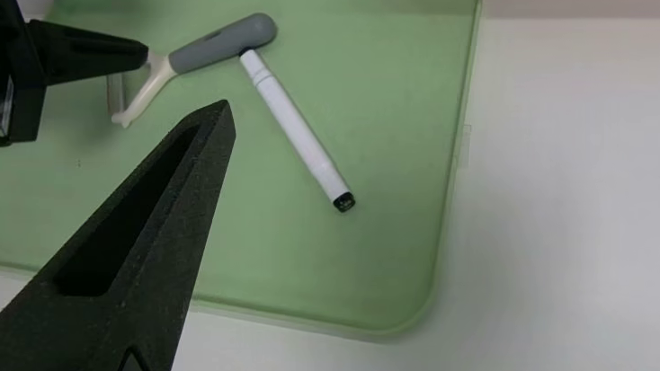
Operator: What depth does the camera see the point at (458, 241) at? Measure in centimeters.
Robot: 34.5 cm.
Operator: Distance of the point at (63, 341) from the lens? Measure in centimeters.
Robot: Its depth is about 7.1 cm.
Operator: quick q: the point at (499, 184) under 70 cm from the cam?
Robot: Yes.
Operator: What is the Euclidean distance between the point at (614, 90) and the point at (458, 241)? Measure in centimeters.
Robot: Around 13.8 cm, point to point.
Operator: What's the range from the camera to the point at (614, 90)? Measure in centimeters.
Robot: It's roughly 34.4 cm from the lens.
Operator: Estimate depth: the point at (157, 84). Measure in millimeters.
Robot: Its depth is about 467 mm.
